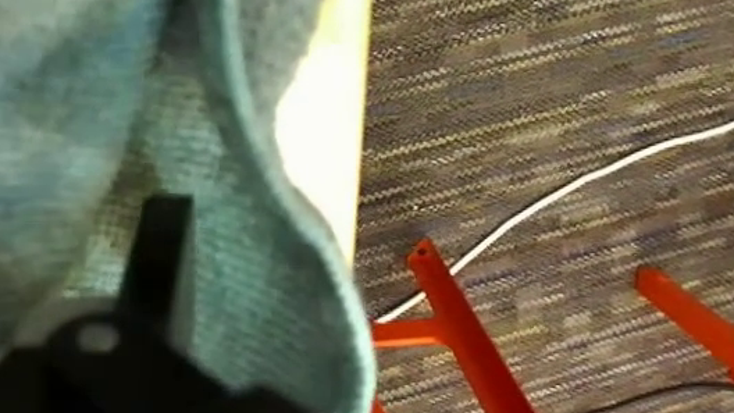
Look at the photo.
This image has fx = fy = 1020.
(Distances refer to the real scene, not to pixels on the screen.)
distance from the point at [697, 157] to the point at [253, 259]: 1.482 meters.
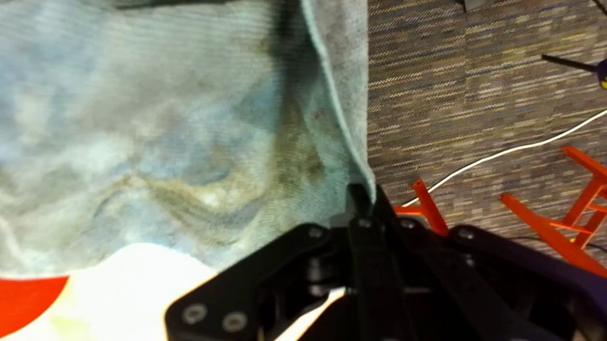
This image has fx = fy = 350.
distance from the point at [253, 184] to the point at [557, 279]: 0.137 meters.
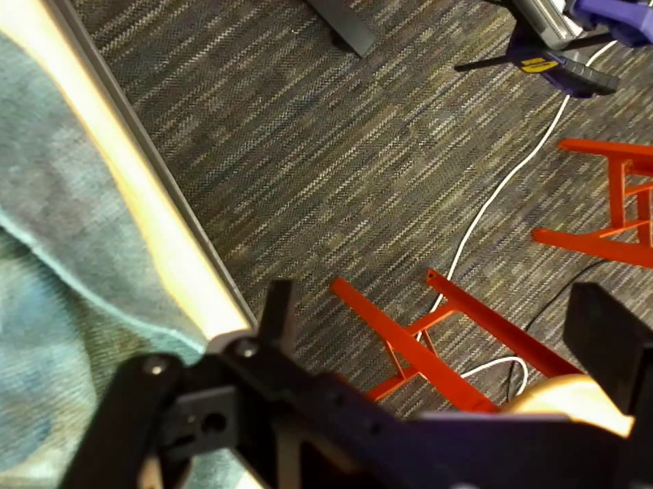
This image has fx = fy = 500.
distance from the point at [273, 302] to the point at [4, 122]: 0.098 meters.
